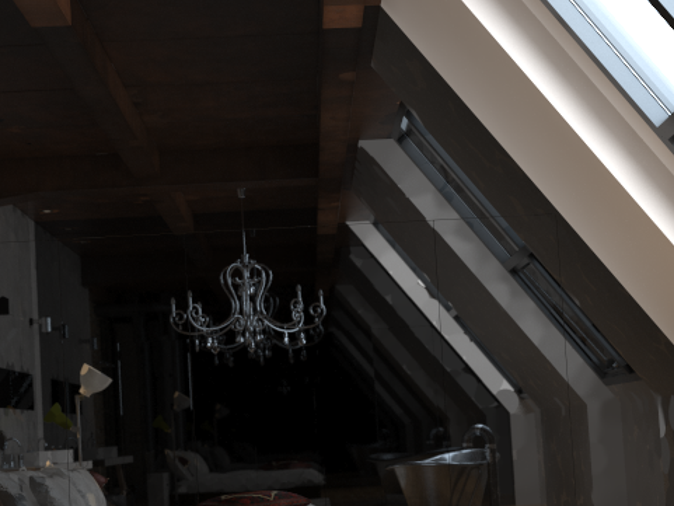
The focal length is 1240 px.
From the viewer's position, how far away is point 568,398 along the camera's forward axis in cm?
653

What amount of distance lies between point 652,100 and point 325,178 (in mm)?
1945

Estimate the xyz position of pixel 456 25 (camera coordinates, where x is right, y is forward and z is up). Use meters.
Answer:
(0.57, 6.00, 1.07)

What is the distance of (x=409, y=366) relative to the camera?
654 cm

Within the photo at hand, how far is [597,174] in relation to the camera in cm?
576

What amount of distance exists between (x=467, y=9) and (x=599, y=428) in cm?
232

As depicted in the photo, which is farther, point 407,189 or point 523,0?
point 407,189

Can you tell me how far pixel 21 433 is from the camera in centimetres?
645

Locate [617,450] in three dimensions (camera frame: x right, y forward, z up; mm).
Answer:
(1489, 6500, -1047)

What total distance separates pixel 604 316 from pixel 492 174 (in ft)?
3.17

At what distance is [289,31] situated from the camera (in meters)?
6.79

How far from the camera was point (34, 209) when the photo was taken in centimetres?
662

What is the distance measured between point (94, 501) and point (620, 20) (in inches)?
139

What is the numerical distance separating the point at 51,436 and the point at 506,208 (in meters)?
2.69

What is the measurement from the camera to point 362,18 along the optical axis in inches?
263

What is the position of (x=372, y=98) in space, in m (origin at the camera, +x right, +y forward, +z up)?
(0.19, 6.74, 0.82)

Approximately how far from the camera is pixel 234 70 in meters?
6.75

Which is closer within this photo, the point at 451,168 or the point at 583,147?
the point at 583,147

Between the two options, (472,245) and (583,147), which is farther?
(472,245)

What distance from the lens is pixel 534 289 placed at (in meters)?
6.61

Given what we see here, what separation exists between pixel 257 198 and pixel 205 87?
2.15 ft
